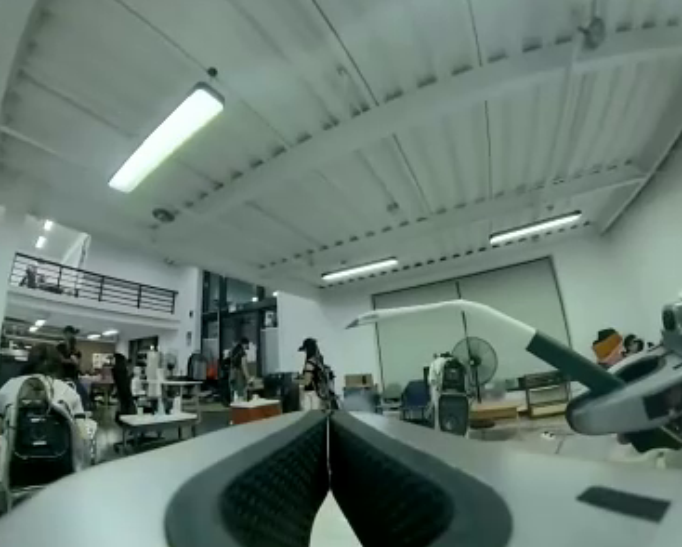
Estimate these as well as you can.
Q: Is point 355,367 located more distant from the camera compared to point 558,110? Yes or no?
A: Yes.
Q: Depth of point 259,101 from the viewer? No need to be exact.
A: Maybe 1.6 metres.
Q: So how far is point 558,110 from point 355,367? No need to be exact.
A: The distance is about 4.9 metres.
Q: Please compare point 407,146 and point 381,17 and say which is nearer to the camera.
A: I'd say point 381,17.
